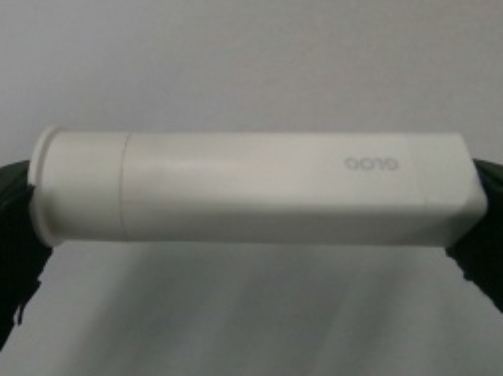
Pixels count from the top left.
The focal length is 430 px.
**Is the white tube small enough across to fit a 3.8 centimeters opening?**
Yes.

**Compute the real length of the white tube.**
7.9 centimeters.

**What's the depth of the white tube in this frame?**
7.5 centimeters.

